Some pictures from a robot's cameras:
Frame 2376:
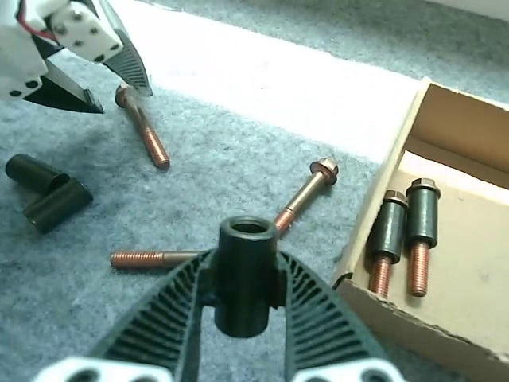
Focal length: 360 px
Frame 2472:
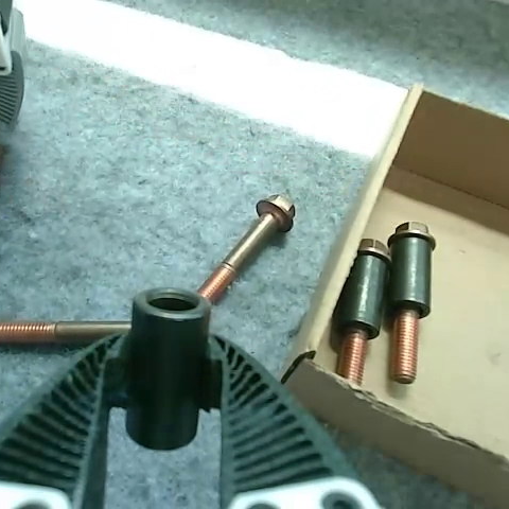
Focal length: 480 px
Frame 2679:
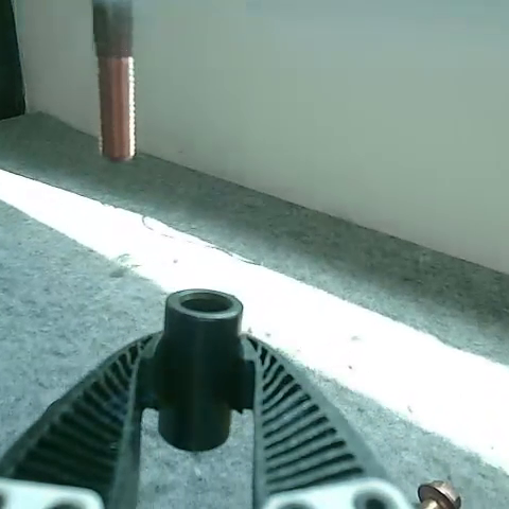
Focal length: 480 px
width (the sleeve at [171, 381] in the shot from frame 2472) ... 2.2 centimeters
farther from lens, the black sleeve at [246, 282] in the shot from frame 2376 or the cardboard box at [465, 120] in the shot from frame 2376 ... the cardboard box
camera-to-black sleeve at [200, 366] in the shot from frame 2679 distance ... 10.9 centimeters
